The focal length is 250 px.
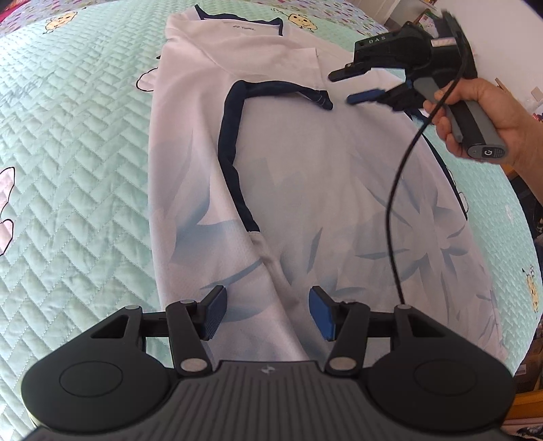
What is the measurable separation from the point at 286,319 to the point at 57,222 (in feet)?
0.601

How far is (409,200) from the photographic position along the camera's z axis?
252 millimetres

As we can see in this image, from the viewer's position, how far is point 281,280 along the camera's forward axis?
0.172 m

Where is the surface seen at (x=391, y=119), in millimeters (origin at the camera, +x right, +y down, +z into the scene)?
(183, -165, 316)

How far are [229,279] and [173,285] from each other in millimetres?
37

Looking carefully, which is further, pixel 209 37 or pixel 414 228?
pixel 209 37

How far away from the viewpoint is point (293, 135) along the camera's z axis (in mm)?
236

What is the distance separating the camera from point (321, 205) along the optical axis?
21.0 centimetres

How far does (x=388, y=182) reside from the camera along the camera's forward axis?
252 mm

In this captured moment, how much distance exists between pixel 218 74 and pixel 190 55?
6.0cm

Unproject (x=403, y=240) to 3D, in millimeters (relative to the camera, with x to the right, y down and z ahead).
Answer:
(134, 10, 224)

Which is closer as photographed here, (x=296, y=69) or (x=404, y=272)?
(x=404, y=272)

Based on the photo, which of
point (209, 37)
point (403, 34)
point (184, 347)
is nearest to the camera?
point (184, 347)

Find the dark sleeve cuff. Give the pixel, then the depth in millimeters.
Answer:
[321,99], 277 millimeters

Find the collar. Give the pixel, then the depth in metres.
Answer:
(237,20), 0.336 metres

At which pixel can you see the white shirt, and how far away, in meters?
[305,176], 0.218 meters

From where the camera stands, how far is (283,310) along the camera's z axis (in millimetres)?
164

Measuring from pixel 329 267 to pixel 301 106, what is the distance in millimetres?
187

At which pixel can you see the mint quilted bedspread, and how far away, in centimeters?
(74, 152), 16.2 centimeters

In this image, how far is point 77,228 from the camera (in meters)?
0.142

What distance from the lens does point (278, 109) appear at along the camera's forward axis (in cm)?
24.8
